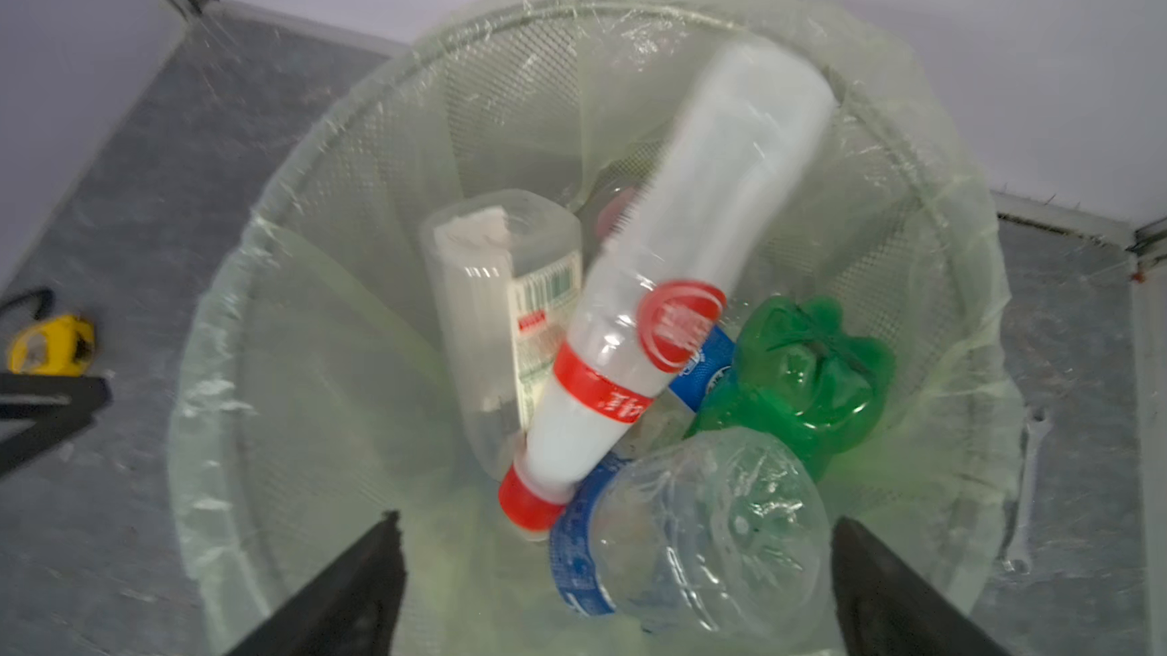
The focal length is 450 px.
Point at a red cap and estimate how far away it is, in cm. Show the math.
Location: (530, 512)
Endpoints: (501, 485), (553, 523)
Size in pixels = √((553 − 501)² + (523 − 485)²) = 64 px
Real size ≈ 2.8 cm
Distance = focal length × real size / size in pixels = 450 × 2.8 / 64 = 19.7 cm
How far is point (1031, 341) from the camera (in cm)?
43.6
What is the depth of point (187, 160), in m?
0.508
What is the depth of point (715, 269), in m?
0.155
